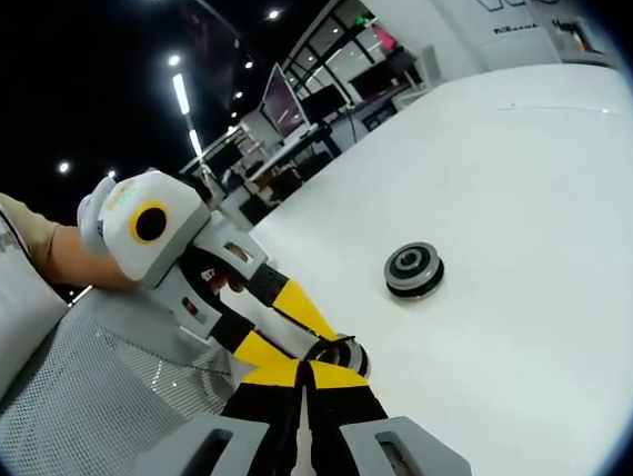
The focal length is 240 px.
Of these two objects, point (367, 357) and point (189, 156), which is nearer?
point (367, 357)

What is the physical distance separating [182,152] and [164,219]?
14.660 ft

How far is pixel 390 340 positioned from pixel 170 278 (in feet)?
0.520

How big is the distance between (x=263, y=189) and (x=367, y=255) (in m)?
3.232

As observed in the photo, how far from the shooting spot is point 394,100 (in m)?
1.624

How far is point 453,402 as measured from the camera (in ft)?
0.267

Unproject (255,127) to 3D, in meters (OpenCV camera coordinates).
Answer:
(-1.115, -2.091, 3.984)

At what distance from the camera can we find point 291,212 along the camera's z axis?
489 millimetres

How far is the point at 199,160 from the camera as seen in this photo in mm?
3839

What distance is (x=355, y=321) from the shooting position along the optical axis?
0.168m

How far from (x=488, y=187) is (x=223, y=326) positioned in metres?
0.255

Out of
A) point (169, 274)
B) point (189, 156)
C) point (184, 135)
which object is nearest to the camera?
point (169, 274)

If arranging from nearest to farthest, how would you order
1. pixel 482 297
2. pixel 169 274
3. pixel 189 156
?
pixel 482 297 < pixel 169 274 < pixel 189 156

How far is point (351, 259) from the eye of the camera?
0.235 meters

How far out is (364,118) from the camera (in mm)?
1698

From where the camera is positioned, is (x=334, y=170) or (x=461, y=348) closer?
(x=461, y=348)

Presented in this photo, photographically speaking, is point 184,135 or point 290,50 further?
point 184,135

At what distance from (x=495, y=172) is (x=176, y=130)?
13.222 feet

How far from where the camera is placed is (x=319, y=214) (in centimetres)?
38.8

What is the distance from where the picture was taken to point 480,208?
0.172 m

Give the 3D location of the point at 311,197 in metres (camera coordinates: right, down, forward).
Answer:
(-0.010, -0.085, 0.489)

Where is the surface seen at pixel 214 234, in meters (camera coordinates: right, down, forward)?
(-0.074, -0.003, 0.161)

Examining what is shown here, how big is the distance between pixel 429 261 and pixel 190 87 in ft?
11.139
